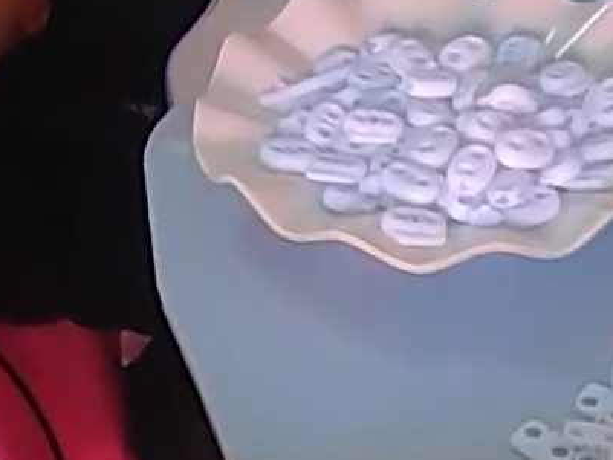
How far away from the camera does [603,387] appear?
32.6 centimetres

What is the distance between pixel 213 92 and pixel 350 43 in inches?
2.63

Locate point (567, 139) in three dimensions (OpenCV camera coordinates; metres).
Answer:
(0.095, -0.033, 0.386)

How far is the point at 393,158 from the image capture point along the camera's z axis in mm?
393

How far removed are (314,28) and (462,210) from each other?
0.138 m

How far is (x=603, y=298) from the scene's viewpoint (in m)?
0.343

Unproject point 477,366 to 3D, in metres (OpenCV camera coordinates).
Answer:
(0.053, 0.042, 0.334)

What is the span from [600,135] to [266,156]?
124mm

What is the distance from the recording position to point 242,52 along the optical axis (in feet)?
1.479

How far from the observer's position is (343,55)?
1.504 ft

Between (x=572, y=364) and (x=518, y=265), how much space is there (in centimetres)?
3.7

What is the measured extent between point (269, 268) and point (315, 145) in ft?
0.201

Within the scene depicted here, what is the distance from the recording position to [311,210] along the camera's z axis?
0.385 metres

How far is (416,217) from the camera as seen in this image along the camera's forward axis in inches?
14.35

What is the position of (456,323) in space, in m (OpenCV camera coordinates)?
(0.048, 0.030, 0.340)

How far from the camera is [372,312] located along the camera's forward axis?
0.346 metres

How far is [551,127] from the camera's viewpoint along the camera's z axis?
0.389 meters

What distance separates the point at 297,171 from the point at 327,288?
0.198 feet
